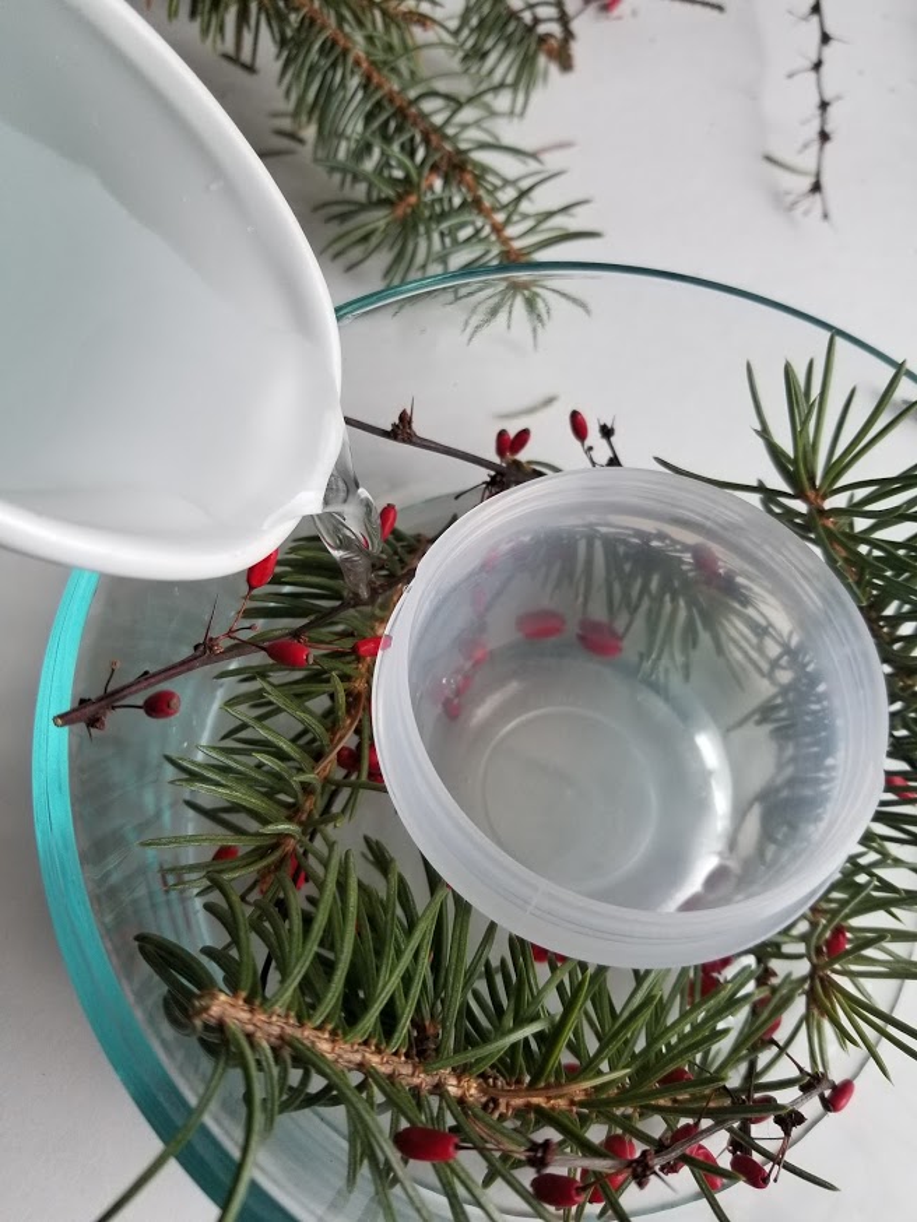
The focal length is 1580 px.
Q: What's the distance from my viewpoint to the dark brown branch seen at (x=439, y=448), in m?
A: Approximately 0.268 meters.
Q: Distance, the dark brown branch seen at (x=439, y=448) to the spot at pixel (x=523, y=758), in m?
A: Estimated: 0.068 meters.
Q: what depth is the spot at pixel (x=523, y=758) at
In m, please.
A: Approximately 0.304 meters.
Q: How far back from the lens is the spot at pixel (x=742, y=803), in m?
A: The spot at pixel (x=742, y=803) sits about 0.300 meters away.
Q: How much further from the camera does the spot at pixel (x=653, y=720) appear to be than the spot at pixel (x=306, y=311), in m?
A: The spot at pixel (x=653, y=720) sits 0.105 meters further back.
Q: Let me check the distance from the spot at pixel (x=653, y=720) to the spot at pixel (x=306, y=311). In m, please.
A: 0.134 meters or so.
